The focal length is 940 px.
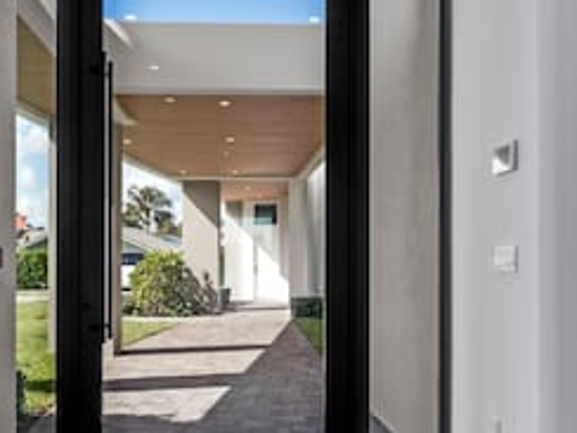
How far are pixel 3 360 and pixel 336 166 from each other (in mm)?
1873

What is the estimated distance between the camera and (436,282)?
181 inches

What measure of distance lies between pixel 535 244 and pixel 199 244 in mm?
1754

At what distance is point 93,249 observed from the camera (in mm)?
4519

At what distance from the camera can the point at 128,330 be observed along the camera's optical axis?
453 cm

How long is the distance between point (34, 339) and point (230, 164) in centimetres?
128

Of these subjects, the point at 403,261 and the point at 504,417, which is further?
the point at 403,261

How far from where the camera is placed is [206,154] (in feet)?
15.2

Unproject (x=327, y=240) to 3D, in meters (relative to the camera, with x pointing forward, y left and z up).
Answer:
(4.59, -0.19, -0.12)

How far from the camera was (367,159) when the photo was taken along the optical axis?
15.1ft

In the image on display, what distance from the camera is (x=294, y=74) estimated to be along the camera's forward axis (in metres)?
4.68

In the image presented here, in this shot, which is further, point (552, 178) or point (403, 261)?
point (403, 261)

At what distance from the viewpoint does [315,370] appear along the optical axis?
15.0 ft

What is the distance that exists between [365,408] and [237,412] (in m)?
0.62

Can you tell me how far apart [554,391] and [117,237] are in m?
2.23

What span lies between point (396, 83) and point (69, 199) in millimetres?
1703

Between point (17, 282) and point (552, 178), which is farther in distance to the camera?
point (17, 282)

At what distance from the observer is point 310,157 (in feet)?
15.2

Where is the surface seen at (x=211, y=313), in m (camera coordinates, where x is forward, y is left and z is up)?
(4.51, 0.37, -0.47)

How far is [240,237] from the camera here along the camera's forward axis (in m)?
4.53

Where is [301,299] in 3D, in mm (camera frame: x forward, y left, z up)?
(4524, -60, -401)
